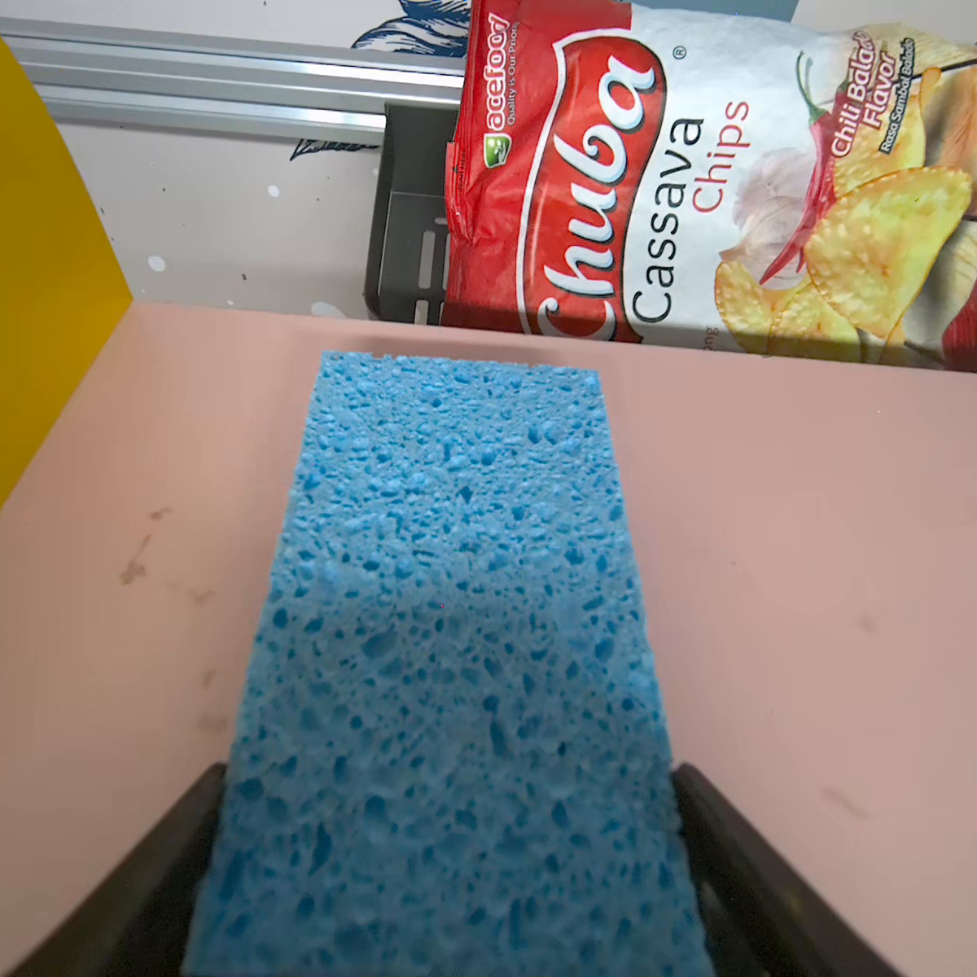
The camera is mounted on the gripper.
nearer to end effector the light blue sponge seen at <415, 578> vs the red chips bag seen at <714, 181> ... light blue sponge
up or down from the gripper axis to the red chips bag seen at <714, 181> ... up
